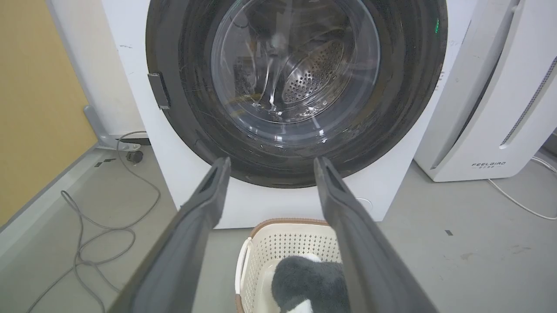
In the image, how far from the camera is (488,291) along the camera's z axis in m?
0.50

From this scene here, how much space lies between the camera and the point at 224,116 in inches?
16.84

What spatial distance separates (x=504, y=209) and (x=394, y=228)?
17.13 inches

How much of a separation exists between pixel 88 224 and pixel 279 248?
655 millimetres

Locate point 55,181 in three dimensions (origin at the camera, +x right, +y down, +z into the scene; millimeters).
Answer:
(-823, 118, 760)

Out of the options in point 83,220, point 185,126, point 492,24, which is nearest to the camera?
point 185,126

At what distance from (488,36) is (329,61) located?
1.731ft

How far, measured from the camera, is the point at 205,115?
1.327ft

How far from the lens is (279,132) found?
0.49 metres

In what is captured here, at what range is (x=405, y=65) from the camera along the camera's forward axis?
0.35 m

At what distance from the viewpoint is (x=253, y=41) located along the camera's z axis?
1.256ft

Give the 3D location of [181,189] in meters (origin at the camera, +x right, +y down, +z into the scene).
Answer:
(-0.236, 0.098, 0.535)

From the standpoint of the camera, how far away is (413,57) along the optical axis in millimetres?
342

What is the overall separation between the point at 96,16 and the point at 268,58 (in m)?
0.77

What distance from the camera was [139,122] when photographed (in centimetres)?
98.1

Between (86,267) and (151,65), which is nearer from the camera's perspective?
(151,65)

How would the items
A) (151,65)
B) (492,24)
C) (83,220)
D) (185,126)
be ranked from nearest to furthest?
(151,65) → (185,126) → (492,24) → (83,220)

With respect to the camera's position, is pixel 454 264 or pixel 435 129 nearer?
pixel 454 264

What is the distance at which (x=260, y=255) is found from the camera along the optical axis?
0.52 meters

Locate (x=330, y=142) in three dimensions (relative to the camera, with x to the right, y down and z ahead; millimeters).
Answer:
(119, -18, 453)

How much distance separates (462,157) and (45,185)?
149.7 centimetres

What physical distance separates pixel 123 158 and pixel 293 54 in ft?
3.16
